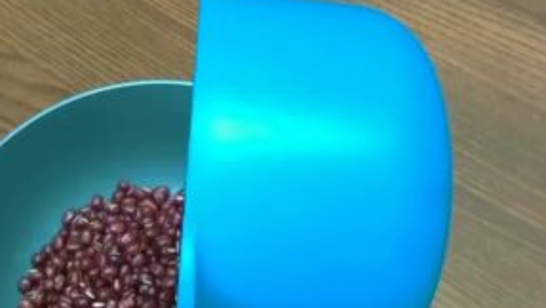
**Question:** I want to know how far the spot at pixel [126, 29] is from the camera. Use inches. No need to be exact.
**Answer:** About 16 in.

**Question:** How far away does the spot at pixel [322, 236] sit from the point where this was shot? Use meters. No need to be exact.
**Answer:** Estimated at 0.08 m.

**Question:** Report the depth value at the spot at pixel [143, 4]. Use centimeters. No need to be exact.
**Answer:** That's 43 cm.

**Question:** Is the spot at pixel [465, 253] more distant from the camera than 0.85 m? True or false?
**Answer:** False.

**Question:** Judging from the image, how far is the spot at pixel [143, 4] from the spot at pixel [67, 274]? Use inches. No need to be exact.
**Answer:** About 9 in apart.

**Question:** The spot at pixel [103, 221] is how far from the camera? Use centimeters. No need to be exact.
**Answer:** That's 29 cm.

